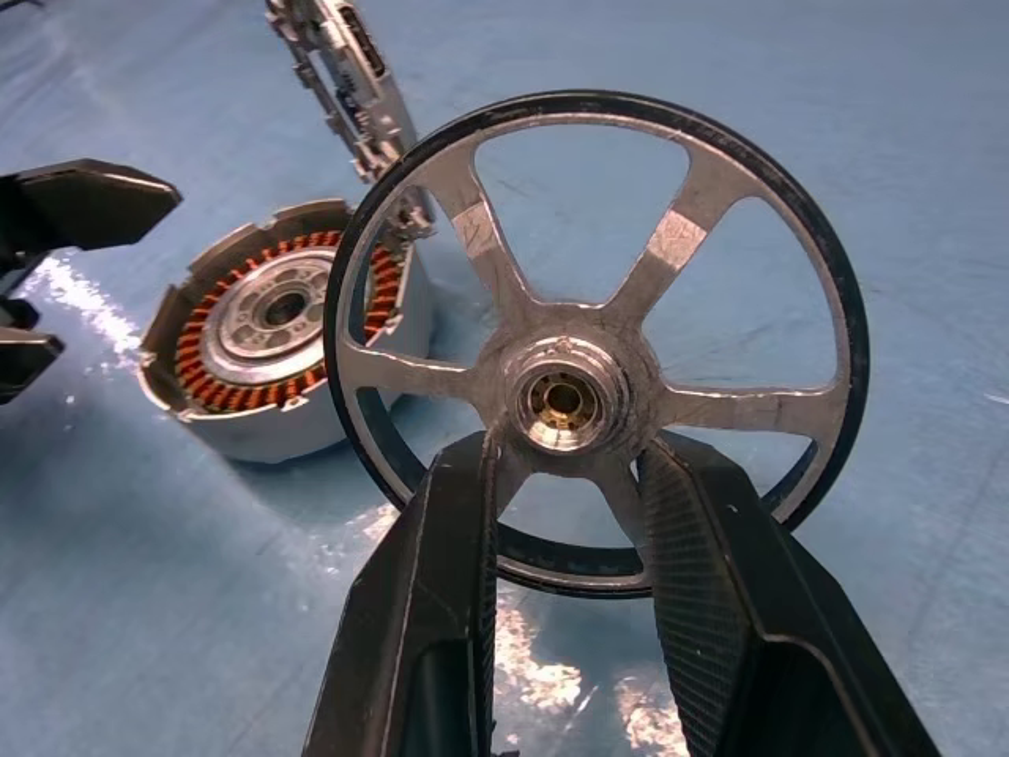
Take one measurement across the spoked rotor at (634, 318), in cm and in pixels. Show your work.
Actual span ≈ 8.2 cm
Opposite edges: (354, 446), (831, 230)
Span in the image = √((831 - 354)² + (446 - 230)²) = 524 px
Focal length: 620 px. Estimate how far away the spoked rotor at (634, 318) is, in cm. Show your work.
Distance from the camera = focal length · actual span / span in the image = 620 · 8.2 / 524 = 9.7 cm
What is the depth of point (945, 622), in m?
0.14
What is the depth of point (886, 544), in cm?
14.6
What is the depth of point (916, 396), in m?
0.17
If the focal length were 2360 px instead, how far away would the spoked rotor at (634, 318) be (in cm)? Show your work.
Distance from the camera = focal length · actual span / span in the image = 2360 · 8.2 / 524 = 36.9 cm
